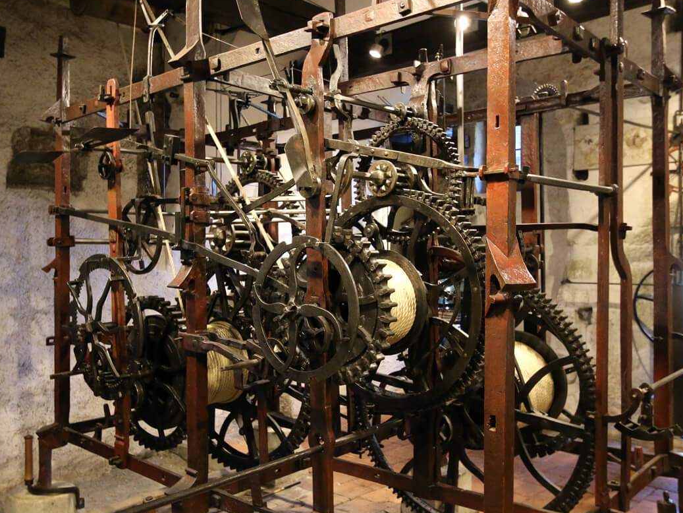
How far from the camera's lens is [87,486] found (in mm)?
5149

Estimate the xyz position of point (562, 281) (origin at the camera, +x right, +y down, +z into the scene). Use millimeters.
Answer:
(2018, 228, 6413)

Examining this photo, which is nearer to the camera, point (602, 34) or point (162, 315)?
point (162, 315)

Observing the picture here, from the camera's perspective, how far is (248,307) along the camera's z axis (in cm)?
351

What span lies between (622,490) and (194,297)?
1.99 meters

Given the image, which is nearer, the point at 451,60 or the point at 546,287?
the point at 451,60

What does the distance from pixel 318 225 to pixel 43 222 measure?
130 inches

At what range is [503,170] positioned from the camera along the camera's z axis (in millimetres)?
2101

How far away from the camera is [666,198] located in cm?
357

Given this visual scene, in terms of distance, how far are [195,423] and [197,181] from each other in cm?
106

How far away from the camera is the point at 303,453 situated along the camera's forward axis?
8.93 feet

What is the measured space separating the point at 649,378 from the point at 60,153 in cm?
510

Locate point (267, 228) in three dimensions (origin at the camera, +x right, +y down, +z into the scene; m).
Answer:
(-0.46, -0.17, 4.26)

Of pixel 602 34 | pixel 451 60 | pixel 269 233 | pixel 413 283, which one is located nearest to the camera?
pixel 413 283

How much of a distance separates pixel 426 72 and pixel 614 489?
2.15 m

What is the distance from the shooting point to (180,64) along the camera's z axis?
2.90m

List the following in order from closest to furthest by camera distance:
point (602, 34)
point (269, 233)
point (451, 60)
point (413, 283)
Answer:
1. point (413, 283)
2. point (451, 60)
3. point (269, 233)
4. point (602, 34)

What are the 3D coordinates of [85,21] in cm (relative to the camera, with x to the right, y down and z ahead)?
(-203, -186, 539)

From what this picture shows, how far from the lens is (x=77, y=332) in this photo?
3.77 meters

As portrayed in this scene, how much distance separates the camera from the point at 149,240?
387cm

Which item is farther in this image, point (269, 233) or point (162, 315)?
point (269, 233)

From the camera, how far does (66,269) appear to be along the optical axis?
3917mm

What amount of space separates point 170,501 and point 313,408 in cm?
64
